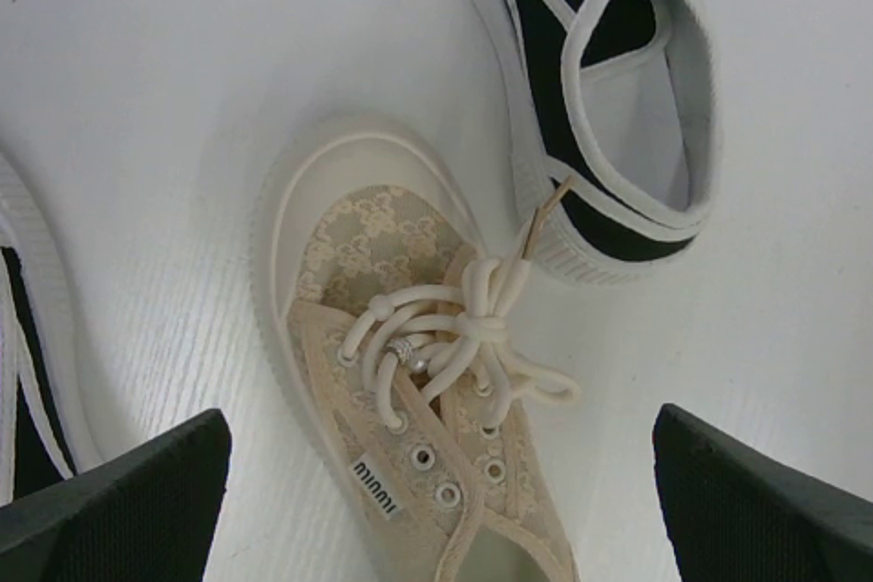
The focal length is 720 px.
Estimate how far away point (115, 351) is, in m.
0.30
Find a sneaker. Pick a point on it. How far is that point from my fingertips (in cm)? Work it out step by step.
Where the fingertips would meet: pixel (434, 422), depth ≈ 14.9 cm
Sneaker: pixel (585, 0), depth ≈ 23.9 cm
Ahead = object depth - fingertip depth = 23.9 - 14.9 = 9.0 cm
Right of the fingertips ≈ 4.9 cm
Down from the fingertips ≈ -13.0 cm
Distance = √(ahead² + right² + down²) = √(9.0² + 4.9² + (-13.0)²) = 16.6 cm
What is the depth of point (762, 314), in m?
0.36
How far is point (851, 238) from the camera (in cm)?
36.5
